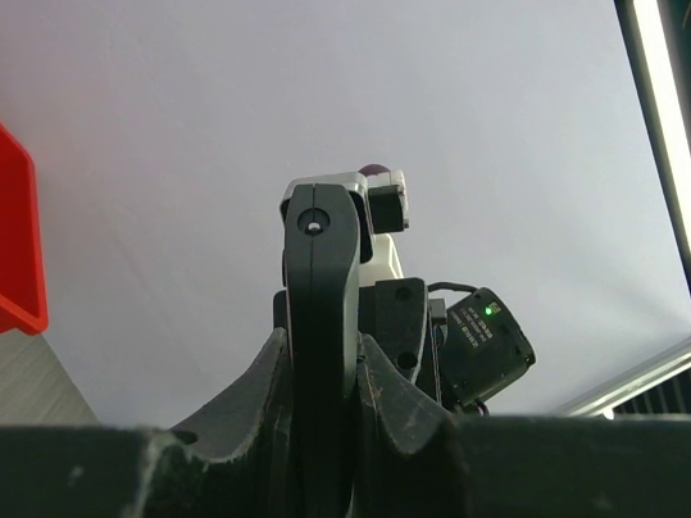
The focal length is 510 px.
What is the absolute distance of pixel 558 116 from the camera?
75.7 cm

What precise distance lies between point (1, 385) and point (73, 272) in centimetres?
20.7

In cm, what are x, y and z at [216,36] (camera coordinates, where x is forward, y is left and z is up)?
(64.9, 16.6, 28.4)

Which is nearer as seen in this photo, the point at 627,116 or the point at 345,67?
the point at 345,67

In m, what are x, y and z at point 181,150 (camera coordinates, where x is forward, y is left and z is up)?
(0.670, 0.218, 0.144)

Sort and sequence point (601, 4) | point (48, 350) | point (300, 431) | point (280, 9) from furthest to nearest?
1. point (601, 4)
2. point (280, 9)
3. point (48, 350)
4. point (300, 431)

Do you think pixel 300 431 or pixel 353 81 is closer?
pixel 300 431

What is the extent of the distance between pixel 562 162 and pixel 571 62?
0.14m

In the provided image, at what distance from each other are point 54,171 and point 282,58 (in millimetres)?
331

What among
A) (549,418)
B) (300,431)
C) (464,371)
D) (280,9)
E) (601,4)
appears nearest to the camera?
(549,418)

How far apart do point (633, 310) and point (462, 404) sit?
705 mm

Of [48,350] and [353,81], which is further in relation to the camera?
[353,81]

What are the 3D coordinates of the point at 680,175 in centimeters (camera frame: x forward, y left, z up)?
(197.0, -129.5, 32.5)

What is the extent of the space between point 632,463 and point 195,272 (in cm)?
71.1

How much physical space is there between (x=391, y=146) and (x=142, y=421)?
0.54 m

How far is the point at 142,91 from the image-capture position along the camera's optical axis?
647mm

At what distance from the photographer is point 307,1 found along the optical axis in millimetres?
660

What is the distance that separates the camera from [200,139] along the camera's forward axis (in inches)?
26.45

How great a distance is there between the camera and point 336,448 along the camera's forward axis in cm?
10.6

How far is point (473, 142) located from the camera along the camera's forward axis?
0.74m

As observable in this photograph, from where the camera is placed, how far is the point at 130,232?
26.70 inches

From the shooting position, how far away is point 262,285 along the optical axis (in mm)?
727

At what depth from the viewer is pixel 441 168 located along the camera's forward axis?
0.74 m
